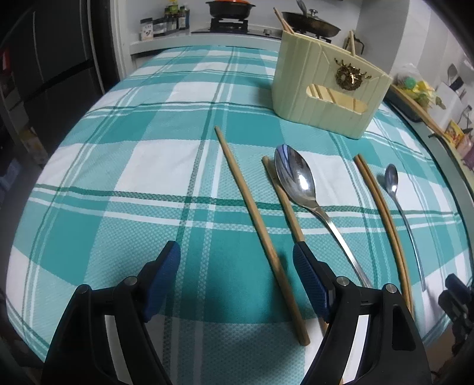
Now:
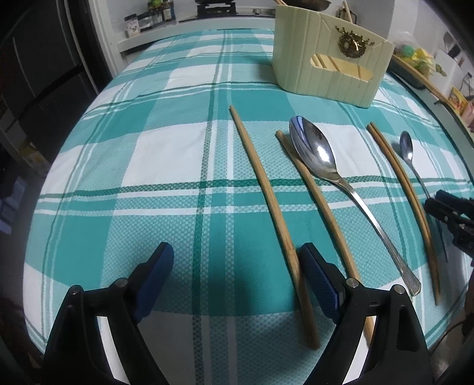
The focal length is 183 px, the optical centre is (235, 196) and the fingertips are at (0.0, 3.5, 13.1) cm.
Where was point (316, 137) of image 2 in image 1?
[299, 166]
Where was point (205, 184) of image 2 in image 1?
[190, 199]
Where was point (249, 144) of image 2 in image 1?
[234, 166]
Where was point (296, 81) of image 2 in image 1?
[290, 109]
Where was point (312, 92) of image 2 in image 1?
[304, 120]
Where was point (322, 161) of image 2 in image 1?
[302, 189]
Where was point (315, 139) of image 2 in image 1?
[298, 167]
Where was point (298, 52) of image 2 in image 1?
[295, 81]
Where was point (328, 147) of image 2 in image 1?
[309, 176]
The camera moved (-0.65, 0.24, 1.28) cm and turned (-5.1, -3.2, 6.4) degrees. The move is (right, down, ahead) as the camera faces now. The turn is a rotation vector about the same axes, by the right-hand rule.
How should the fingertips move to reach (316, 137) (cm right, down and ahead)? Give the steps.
Same point in image 1: (299, 166)
Lens distortion: too large to triangulate
Depth: about 13.8 cm
Right of the camera: about 6.9 cm
Down from the camera: about -4.9 cm
Offset = (right, down, depth) - fingertips = (6.9, -4.9, 13.8) - (0.0, 3.5, 13.1) = (6.9, -8.4, 0.7) cm
Would the fingertips close on that exact spot? no
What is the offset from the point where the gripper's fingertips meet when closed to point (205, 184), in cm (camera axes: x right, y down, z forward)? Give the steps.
Same point in image 1: (190, 199)
Lens distortion: small
With the camera's turn undone = (190, 199) rotated by (5.1, 3.2, -6.4) degrees = (200, 187)
Shift in x = 200 - 205 = -5 px, too small to triangulate
Depth: about 14.3 cm
Right of the camera = (x - centre x) * depth / focal length = (205 - 235) * 14.3 / 183 = -2.3 cm
Down from the camera = (y - centre y) * depth / focal length = (184 - 196) * 14.3 / 183 = -0.9 cm
Offset = (right, down, depth) - fingertips = (-2.3, -0.9, 14.3) - (0.0, 3.5, 13.1) = (-2.3, -4.4, 1.2) cm
Would the fingertips close on that exact spot? no
